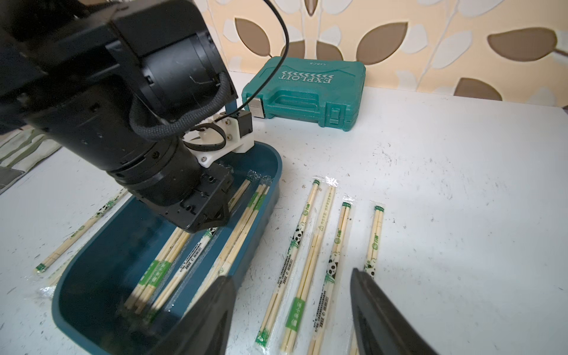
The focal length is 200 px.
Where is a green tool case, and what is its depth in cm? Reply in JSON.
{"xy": [314, 90], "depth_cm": 40.4}
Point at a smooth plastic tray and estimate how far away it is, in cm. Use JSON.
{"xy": [105, 270], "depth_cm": 22.8}
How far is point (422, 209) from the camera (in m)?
0.282
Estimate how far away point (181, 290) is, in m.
0.236
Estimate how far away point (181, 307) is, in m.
0.225
